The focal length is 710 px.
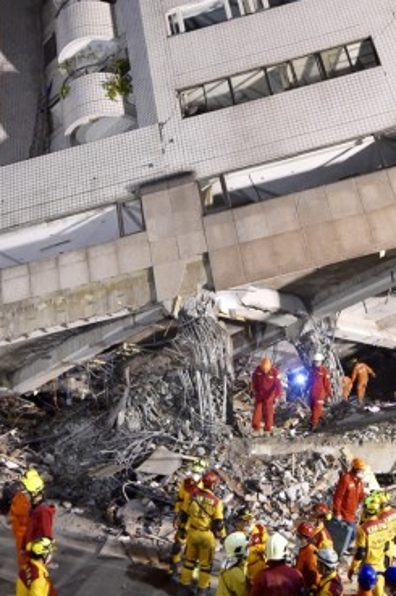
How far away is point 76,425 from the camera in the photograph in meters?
17.6

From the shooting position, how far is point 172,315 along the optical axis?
17173mm

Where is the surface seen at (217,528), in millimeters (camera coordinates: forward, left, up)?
(9823, -276, -3069)

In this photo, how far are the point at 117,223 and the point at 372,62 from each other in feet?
26.1

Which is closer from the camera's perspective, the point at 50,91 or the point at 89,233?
the point at 89,233

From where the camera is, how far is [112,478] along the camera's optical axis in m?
14.4

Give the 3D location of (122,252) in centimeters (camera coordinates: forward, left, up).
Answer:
(1765, 186, 115)

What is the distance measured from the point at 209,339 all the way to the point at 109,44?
35.1 ft

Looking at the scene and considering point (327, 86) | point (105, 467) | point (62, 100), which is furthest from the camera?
point (62, 100)

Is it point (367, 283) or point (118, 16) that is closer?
point (367, 283)

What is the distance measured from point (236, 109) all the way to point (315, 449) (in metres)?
8.75

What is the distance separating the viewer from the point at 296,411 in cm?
1780

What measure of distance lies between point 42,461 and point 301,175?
9449 mm

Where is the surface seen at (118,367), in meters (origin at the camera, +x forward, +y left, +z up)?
(18.77, 2.03, -1.75)

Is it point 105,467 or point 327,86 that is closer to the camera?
point 105,467

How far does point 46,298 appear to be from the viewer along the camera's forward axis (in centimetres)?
1782

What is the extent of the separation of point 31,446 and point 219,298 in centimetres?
558

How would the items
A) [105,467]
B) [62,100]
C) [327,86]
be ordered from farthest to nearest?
[62,100] → [327,86] → [105,467]

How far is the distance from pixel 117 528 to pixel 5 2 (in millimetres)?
19502

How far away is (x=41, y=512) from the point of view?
888 cm

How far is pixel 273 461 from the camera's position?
14.6m

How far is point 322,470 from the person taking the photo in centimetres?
1404

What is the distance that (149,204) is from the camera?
1767 centimetres
